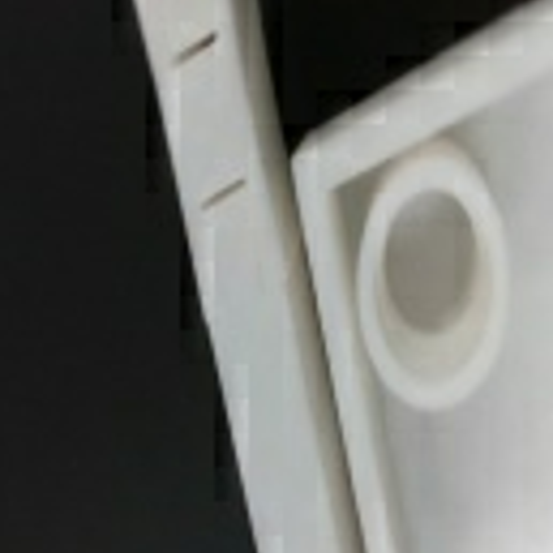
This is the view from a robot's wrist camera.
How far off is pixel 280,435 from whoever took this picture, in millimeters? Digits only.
164
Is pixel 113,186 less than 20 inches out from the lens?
yes
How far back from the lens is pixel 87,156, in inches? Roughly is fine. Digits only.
8
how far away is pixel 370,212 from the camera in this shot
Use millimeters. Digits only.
155
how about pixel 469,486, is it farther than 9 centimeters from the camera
yes
